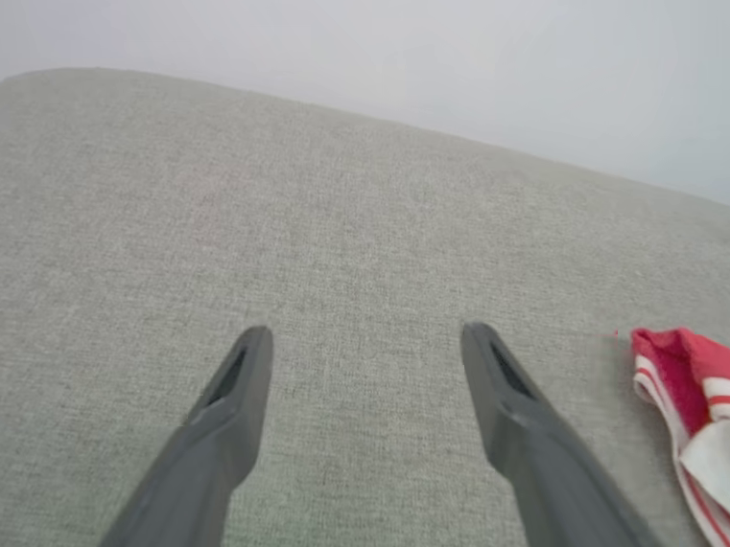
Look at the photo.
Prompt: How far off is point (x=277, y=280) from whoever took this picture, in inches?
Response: 8.4 inches, roughly.

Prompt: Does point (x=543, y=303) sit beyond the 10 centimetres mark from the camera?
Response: Yes.

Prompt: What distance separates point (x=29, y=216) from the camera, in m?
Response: That's 0.222 metres.

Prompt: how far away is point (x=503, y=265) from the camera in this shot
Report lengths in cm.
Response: About 23.9 centimetres.

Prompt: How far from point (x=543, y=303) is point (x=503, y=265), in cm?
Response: I get 2.8 centimetres.

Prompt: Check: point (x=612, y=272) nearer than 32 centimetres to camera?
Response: Yes.

